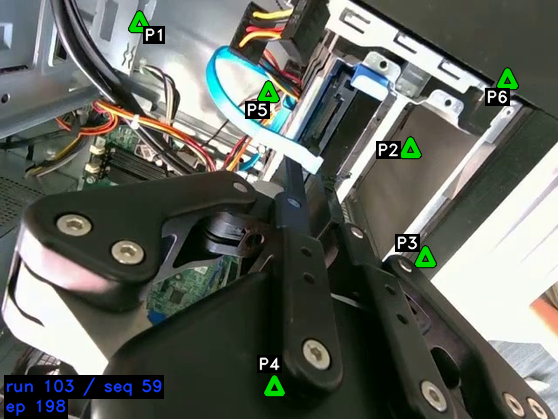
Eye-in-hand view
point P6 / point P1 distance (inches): 9.0
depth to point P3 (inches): 7.1
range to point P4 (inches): 2.4
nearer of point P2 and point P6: point P6
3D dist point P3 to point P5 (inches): 8.1
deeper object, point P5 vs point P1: point P5
